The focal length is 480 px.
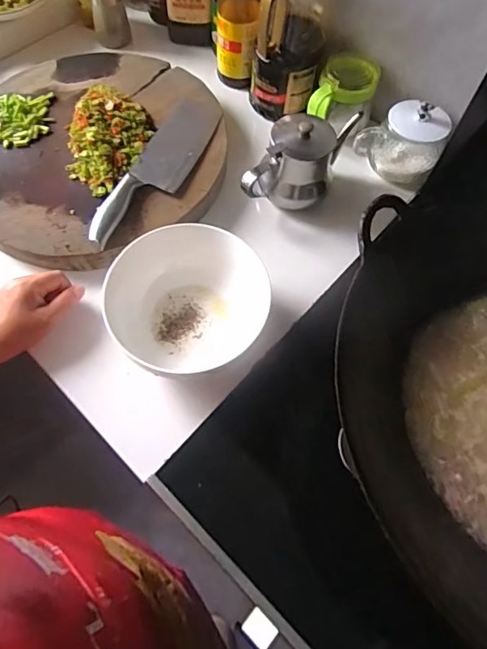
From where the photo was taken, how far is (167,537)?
122.8 centimetres

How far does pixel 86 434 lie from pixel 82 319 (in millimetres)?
825

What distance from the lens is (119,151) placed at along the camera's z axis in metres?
0.61

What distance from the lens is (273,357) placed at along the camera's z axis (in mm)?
789

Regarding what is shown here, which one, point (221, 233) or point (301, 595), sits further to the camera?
point (301, 595)

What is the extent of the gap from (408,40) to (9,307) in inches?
23.21

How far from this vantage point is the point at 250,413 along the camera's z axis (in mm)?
812

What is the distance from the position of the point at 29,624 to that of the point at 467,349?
416 millimetres

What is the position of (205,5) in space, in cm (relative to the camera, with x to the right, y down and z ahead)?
(-6.3, -53.0, 72.1)

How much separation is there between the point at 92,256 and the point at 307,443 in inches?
17.40

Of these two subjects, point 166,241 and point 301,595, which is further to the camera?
point 301,595

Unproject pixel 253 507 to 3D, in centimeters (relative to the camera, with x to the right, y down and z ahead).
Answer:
(1.1, 26.5, 79.1)

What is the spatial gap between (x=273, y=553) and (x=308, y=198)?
0.51 metres

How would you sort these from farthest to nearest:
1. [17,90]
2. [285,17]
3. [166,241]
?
[17,90] → [285,17] → [166,241]

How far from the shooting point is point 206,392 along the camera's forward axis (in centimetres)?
54.4

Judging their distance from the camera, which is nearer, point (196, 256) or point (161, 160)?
point (196, 256)

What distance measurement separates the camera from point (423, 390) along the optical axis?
18.65 inches

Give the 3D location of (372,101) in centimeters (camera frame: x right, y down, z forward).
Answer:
(20.0, -35.4, 72.0)

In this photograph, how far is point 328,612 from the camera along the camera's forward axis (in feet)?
2.27

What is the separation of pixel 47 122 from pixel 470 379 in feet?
2.04

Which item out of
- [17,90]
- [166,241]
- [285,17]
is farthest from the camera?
[17,90]

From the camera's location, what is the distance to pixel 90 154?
60.0 cm

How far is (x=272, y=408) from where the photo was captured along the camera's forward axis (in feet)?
2.64
